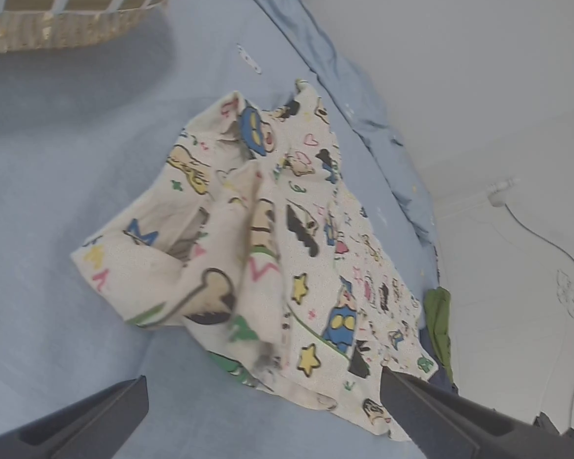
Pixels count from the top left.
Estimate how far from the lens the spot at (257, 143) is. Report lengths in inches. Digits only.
8.2
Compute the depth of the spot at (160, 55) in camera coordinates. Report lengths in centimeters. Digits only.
18.7
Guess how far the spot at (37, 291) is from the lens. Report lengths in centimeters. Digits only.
7.8
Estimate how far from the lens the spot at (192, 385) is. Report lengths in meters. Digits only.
0.121
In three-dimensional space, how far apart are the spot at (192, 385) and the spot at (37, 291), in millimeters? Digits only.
94
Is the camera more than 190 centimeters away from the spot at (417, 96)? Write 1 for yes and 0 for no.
0
